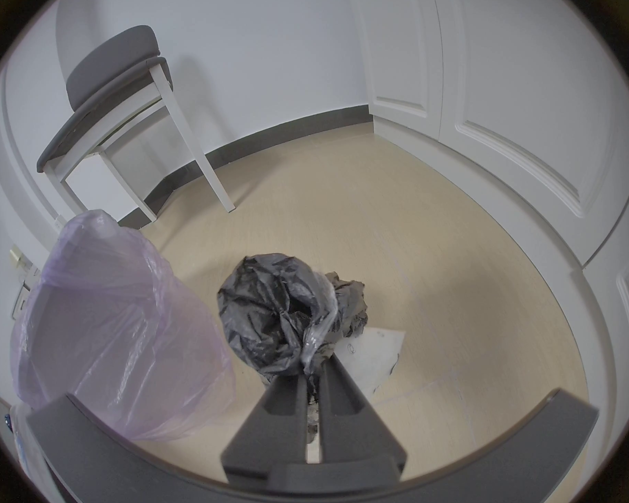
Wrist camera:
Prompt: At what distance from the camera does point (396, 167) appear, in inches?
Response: 17.9 in

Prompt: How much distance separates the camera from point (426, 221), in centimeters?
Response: 31.1 cm

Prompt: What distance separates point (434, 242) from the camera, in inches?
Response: 10.9 in

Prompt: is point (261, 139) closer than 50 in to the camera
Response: yes

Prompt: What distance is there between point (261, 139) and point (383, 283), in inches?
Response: 34.2 in

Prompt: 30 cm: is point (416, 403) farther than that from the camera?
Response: no

